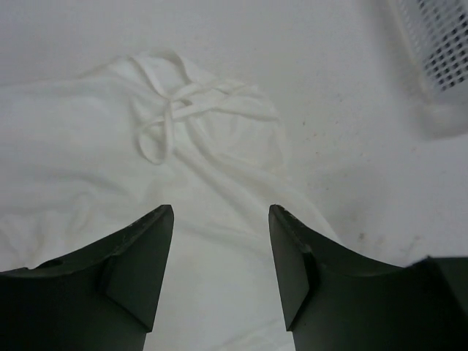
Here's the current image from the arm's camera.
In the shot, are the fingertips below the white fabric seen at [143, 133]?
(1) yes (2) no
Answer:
1
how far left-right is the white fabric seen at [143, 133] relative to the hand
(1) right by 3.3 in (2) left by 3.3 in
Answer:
2
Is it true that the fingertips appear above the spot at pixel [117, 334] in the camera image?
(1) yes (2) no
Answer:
1
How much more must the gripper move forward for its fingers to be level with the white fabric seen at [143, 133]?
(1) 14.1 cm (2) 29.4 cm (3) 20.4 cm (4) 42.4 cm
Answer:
1
